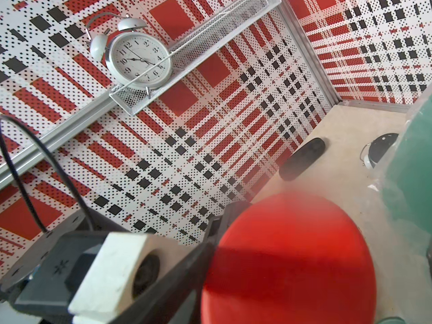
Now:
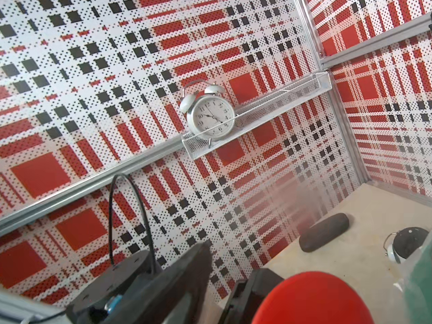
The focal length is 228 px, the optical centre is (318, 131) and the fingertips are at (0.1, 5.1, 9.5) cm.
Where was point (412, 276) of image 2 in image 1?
[388, 174]
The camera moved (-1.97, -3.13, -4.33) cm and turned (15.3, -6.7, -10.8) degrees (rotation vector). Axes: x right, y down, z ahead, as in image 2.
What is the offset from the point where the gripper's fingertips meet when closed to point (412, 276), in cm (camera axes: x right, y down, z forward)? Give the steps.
In image 1: (388, 174)
Lens distortion: small, but non-square pixels can throw off triangulation
Estimated depth: about 20.8 cm
Right of the camera: about 8.6 cm
Down from the camera: about 12.4 cm
From the fingertips = (right, down, depth) - fingertips = (8.6, 12.4, 20.8) - (0.1, 5.1, 9.5) = (8.5, 7.3, 11.3) cm
Between the fingers? no
